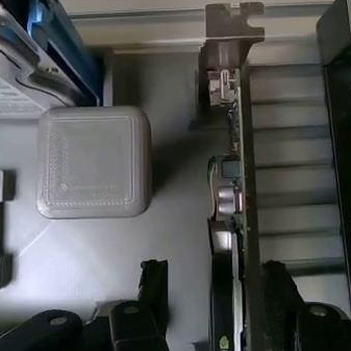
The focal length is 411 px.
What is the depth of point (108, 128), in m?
0.105
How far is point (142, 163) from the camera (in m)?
0.104
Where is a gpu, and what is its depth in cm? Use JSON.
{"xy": [230, 210], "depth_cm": 17.1}
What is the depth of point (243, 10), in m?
0.132
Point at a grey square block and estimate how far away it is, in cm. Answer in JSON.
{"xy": [94, 162], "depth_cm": 10.3}
